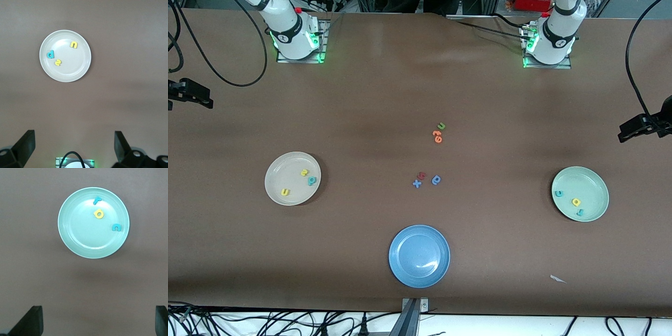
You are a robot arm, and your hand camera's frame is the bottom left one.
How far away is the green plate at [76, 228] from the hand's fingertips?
16.0 inches

